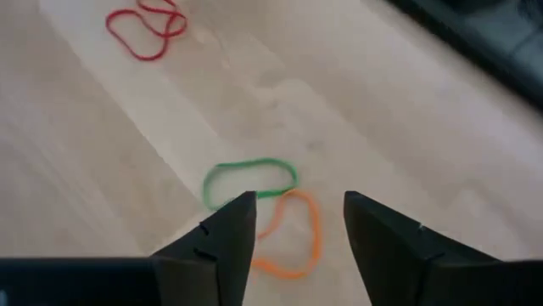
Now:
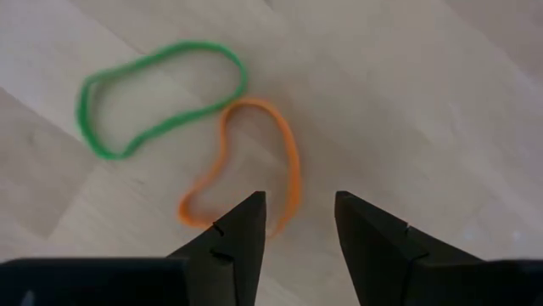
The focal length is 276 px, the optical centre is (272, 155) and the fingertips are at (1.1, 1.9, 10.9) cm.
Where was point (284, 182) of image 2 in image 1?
[310, 244]
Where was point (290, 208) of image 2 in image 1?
[312, 263]
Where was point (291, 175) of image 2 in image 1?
[315, 241]
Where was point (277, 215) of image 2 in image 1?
[302, 266]
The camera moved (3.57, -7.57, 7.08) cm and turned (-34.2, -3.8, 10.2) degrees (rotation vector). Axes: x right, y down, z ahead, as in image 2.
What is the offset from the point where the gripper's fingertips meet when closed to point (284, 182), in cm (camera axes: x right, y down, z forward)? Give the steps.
Match in image 1: (310, 244)
Lens distortion: small
Without the rotation = (310, 244) rotated by (34.2, 3.8, -10.2) degrees = (329, 65)
Shift in y = 65 − 182 = -117 px
Pixels from centre = 65 − 155 = -90 px
Depth = (focal length × move down − pixels from centre × move ahead) ÷ shift = (276 × (-7.57) − (-90) × 7.08) ÷ (-117) = (-2089.32 − (-637.2)) ÷ (-117) = -1452.12 ÷ (-117) = 12.4 cm
Right of the camera = (x − centre x) × depth ÷ focal length = (284 − 272) × 12.4 ÷ 276 = 0.5 cm
Down from the camera = (y − centre y) × depth ÷ focal length = (182 − 155) × 12.4 ÷ 276 = 1.2 cm
Offset = (right, down, depth) − fingertips = (0.5, 1.2, 12.4) − (1.1, 1.9, 10.9) = (-0.6, -0.7, 1.5) cm
Would the fingertips close on that exact spot? no
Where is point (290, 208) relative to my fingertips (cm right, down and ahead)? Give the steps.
Match in image 1: (312, 263)
Lens distortion: small
Without the rotation = (312, 263) rotated by (34.2, 3.8, -10.2) degrees = (333, 83)
Shift in y = 83 − 208 = -125 px
Pixels from centre = 83 − 155 = -72 px
Depth = (focal length × move down − pixels from centre × move ahead) ÷ shift = (276 × (-7.57) − (-72) × 7.08) ÷ (-125) = (-2089.32 − (-509.76)) ÷ (-125) = -1579.56 ÷ (-125) = 12.6 cm
Right of the camera = (x − centre x) × depth ÷ focal length = (290 − 272) × 12.6 ÷ 276 = 0.8 cm
Down from the camera = (y − centre y) × depth ÷ focal length = (208 − 155) × 12.6 ÷ 276 = 2.4 cm
Offset = (right, down, depth) − fingertips = (0.8, 2.4, 12.6) − (1.1, 1.9, 10.9) = (-0.3, 0.5, 1.7) cm
Would the fingertips close on that exact spot? maybe
